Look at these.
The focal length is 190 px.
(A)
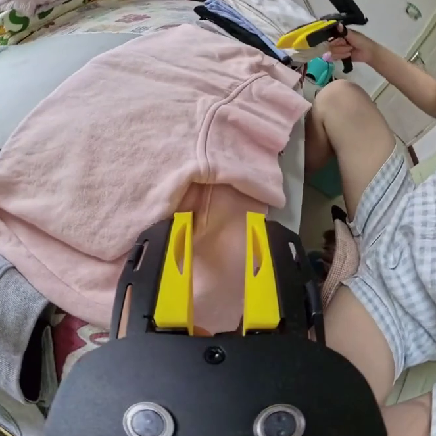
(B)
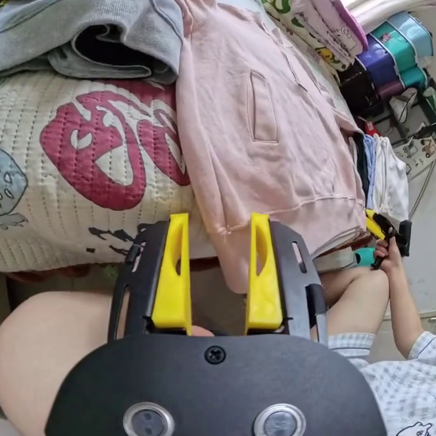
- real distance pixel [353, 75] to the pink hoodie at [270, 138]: 281.0 cm.
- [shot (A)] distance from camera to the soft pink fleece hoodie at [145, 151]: 27.1 cm.
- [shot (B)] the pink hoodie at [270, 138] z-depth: 32.3 cm.
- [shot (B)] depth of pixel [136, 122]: 21.7 cm.
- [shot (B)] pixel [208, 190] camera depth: 23.9 cm.
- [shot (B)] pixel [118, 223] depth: 22.3 cm.
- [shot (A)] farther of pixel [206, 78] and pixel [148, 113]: Pixel [206, 78].
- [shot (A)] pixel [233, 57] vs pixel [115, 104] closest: Pixel [115, 104].
